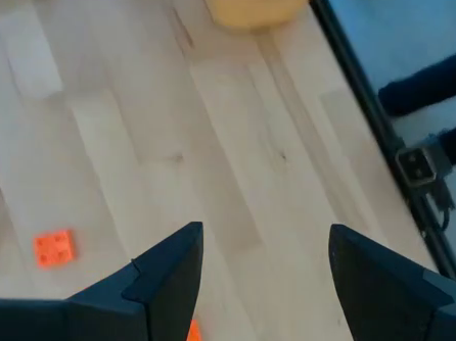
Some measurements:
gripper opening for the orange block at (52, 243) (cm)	3.6
